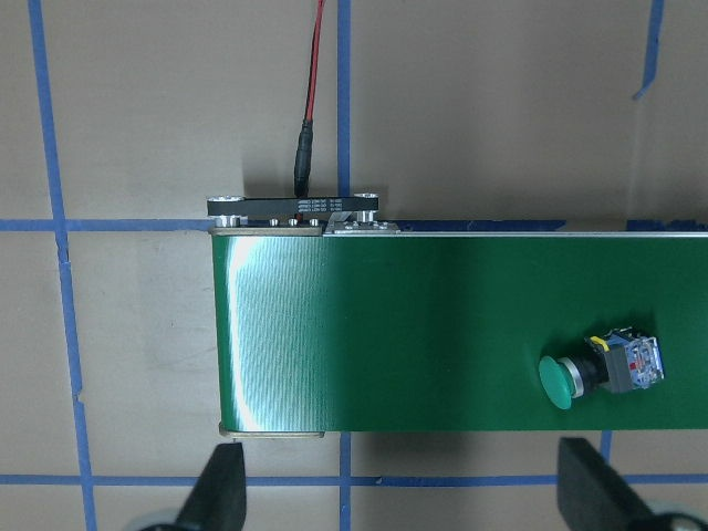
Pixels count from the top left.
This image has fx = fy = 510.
### i need the depth for pixel (x=92, y=289)
[cm]
44.1 centimetres

### i need the depth for pixel (x=175, y=482)
[cm]
47.7 centimetres

### i need the depth for pixel (x=205, y=342)
[cm]
45.1 centimetres

### i need the depth for pixel (x=488, y=456)
[cm]
47.3 centimetres

### i need the depth for pixel (x=237, y=340)
[cm]
37.4 centimetres

